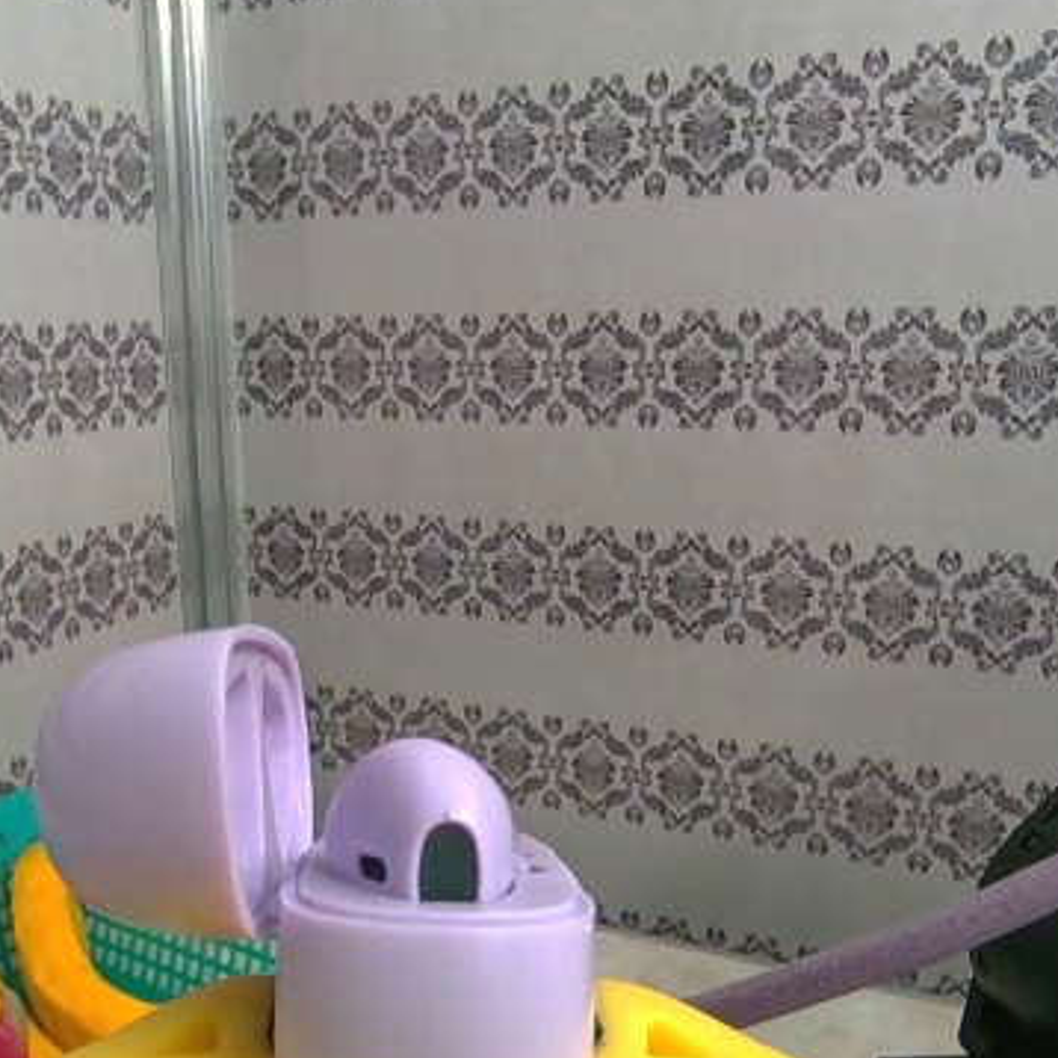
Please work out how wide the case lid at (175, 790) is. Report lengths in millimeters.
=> About 21 mm
